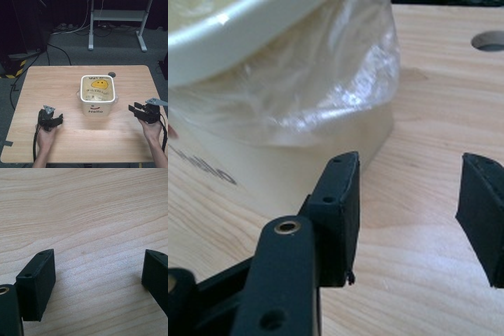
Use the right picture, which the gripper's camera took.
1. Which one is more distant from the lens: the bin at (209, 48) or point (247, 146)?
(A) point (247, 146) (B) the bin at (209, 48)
A
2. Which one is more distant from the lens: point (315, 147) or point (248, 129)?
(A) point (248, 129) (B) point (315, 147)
B
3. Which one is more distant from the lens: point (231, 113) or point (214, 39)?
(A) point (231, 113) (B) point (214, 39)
A
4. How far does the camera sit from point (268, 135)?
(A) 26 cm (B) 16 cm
B
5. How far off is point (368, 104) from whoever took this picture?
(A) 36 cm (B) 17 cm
B
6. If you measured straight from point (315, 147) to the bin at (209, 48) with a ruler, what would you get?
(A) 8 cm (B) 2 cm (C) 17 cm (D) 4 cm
A
